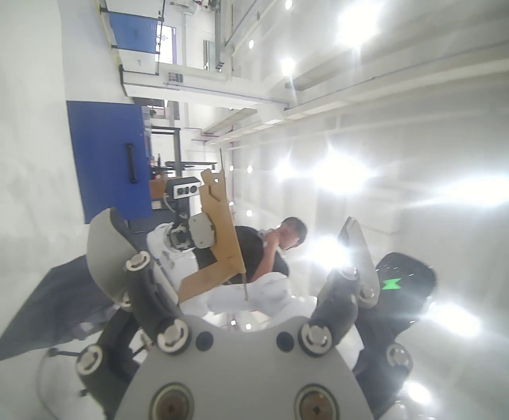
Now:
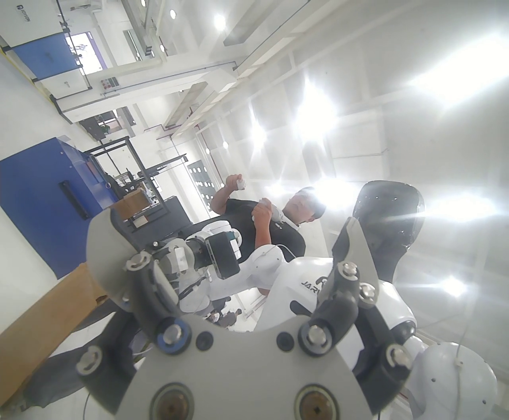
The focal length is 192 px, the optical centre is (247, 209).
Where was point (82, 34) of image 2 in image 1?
[169, 27]
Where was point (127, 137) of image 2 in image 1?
[177, 129]
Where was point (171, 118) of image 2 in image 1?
[212, 127]
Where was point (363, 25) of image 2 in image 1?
[412, 116]
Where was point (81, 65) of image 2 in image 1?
[158, 52]
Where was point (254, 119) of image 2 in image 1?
[285, 157]
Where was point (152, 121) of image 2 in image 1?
[194, 123]
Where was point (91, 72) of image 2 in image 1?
[163, 62]
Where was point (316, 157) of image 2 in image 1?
[328, 213]
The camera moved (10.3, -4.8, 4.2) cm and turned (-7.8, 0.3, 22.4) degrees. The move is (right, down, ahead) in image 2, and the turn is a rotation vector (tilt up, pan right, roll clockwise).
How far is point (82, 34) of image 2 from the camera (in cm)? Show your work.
Match in image 1: (169, 27)
Lens distortion: too large to triangulate
Depth by eye ≈ 452.0 cm
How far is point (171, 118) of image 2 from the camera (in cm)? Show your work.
Match in image 1: (212, 127)
Lens distortion: small
Corrected for the turn = (212, 127) rotated by (7.8, -0.3, -22.4) degrees = (173, 116)
Parallax in x = 173 - 171 = 2 px, too small to triangulate
Depth by eye ≈ 763.5 cm
